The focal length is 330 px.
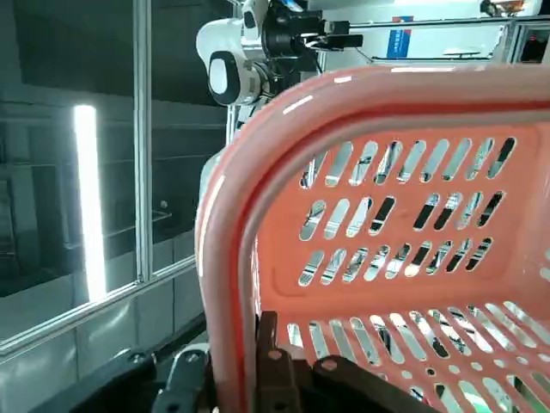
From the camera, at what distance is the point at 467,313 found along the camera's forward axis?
27.0 cm

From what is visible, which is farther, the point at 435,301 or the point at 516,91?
the point at 435,301

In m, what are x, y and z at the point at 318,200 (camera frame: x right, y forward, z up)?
(0.031, 0.245, 0.005)

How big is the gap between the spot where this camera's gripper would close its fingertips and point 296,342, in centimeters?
9.5

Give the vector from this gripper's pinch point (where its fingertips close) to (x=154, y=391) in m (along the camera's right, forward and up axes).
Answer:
(-0.026, -0.061, 0.002)

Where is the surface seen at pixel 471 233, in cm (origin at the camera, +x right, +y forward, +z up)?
(16.0, 27.1, -2.1)

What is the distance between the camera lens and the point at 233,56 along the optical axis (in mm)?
783

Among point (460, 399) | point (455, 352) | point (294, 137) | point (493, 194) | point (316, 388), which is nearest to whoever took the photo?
point (294, 137)

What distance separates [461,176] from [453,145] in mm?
28

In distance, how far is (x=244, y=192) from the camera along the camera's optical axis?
0.270 feet

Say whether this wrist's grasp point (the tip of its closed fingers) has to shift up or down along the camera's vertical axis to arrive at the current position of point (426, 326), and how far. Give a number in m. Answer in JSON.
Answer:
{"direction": "down", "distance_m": 0.038}

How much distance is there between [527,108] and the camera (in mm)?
83

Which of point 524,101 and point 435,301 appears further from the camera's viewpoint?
point 435,301

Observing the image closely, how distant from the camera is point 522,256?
11.29 inches

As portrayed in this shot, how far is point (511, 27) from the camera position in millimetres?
1523

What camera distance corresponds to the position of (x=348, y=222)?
0.25m

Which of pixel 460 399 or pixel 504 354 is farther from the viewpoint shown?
pixel 504 354

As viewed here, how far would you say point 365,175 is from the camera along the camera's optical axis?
0.801ft

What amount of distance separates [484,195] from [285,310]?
0.593ft

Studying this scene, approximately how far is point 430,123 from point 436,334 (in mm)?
213

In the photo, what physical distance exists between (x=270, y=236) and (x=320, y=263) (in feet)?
0.18

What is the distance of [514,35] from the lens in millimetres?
1522

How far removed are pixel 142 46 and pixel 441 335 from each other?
45.39 inches

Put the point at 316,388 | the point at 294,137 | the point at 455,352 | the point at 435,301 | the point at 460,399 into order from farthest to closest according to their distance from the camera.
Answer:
the point at 435,301
the point at 455,352
the point at 460,399
the point at 316,388
the point at 294,137

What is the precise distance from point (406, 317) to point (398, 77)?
23.9cm

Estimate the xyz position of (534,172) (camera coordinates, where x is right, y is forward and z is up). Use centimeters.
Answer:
(19.7, 25.1, 2.7)

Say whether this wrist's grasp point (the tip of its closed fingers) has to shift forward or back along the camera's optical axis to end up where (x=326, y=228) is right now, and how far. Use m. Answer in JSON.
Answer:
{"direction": "forward", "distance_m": 0.106}
